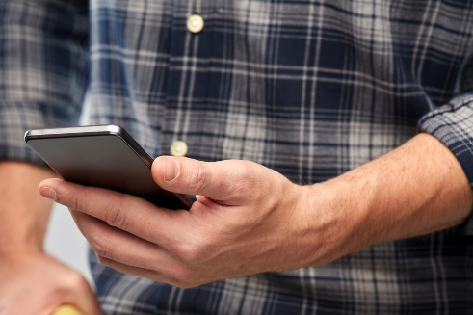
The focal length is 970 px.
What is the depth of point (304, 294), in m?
0.84
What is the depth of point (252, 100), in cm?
84.3
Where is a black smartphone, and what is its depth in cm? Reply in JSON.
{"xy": [102, 162], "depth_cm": 64.9}
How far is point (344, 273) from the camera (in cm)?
83.6
